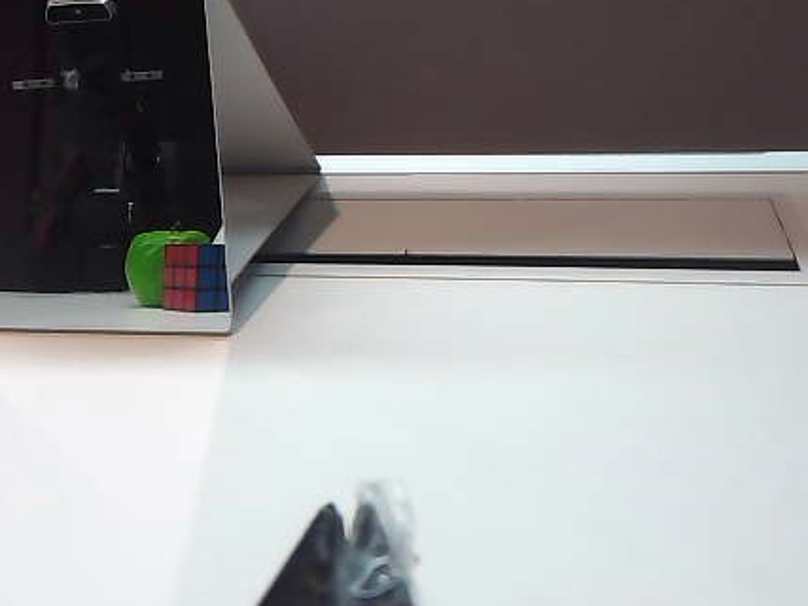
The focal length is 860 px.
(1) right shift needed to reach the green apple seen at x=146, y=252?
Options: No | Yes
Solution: No
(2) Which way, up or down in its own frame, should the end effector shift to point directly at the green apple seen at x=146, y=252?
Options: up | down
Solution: down
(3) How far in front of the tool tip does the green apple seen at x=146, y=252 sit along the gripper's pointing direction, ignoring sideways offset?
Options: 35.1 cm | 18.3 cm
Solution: 35.1 cm
